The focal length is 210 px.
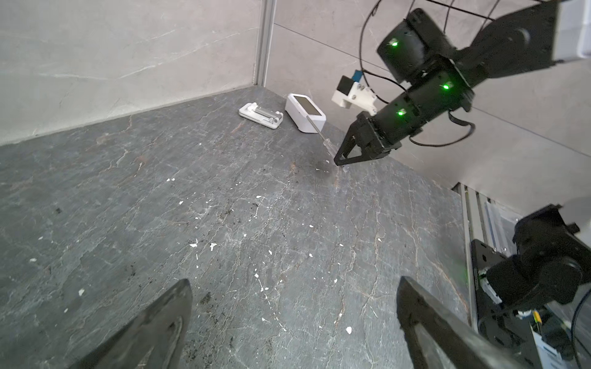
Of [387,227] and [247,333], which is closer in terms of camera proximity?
[247,333]

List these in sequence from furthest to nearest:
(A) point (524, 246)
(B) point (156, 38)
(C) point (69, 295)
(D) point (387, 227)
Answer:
(B) point (156, 38) → (D) point (387, 227) → (A) point (524, 246) → (C) point (69, 295)

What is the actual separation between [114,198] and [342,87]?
401mm

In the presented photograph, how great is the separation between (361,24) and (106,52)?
0.602 m

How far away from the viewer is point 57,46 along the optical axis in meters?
0.346

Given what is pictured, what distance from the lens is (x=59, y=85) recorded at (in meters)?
0.367

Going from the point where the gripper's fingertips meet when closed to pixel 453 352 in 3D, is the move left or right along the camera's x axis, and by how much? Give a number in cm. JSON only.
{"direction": "right", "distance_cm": 4.8}

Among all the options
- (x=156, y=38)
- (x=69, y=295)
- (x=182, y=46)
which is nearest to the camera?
(x=69, y=295)

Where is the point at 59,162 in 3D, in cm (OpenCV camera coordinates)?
(-37.7, -1.9, 32.9)

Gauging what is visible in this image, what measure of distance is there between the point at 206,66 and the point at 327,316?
63.7 centimetres

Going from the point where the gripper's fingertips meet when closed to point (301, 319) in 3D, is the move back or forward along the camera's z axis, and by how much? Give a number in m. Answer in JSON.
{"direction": "forward", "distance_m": 0.159}

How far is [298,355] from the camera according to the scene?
0.227 m

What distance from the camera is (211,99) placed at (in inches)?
23.92

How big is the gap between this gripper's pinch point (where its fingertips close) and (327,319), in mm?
208

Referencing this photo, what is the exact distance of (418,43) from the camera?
27.0 centimetres

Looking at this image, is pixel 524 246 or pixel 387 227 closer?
pixel 524 246

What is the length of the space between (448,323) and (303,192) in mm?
348

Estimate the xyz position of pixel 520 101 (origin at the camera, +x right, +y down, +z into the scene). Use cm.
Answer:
(54.6, -16.8, 50.0)

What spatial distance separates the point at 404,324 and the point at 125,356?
102 millimetres

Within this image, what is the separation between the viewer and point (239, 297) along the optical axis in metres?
0.254

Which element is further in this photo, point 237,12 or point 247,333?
point 237,12

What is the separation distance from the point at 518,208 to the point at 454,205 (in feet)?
0.829

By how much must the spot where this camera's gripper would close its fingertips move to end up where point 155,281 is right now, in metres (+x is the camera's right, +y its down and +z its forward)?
(-0.165, 0.066, 0.151)

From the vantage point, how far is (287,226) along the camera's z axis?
346 mm

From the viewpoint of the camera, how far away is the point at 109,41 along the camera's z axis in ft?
1.302

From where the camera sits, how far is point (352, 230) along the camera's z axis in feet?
1.222

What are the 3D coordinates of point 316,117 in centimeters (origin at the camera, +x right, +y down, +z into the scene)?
(6.0, -15.2, 57.2)
